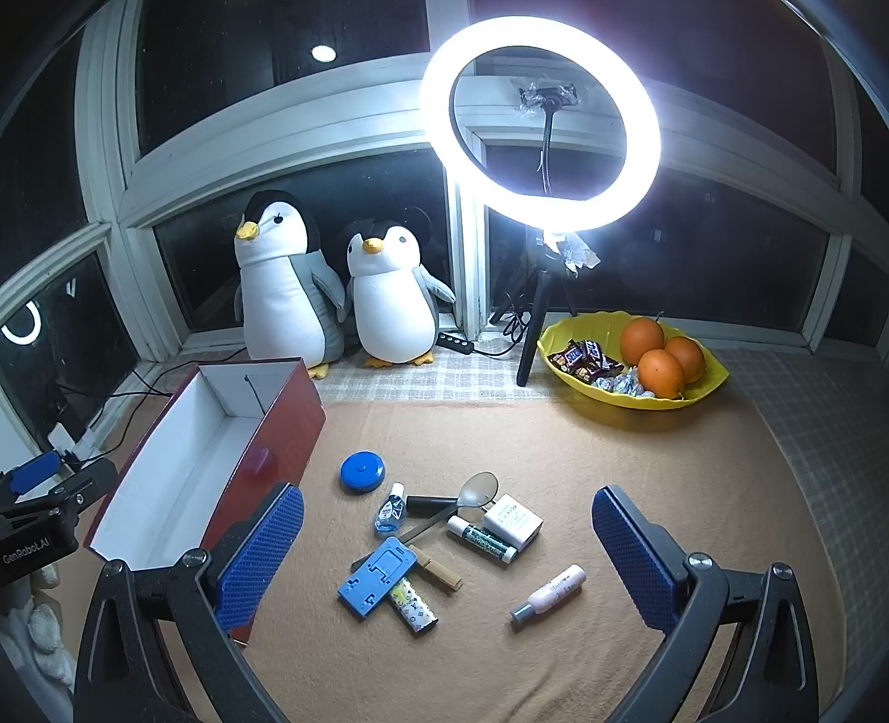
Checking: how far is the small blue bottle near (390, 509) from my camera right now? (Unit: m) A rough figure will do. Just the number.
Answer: 0.32
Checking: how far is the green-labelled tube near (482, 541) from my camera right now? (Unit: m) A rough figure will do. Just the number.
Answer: 0.29
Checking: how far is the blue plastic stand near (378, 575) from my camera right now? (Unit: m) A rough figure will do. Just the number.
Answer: 0.27
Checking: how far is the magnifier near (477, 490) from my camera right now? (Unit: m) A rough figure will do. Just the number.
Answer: 0.33
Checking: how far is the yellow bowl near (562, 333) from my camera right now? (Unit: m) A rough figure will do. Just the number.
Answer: 0.50
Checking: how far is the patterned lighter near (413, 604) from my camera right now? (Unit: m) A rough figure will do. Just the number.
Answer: 0.25
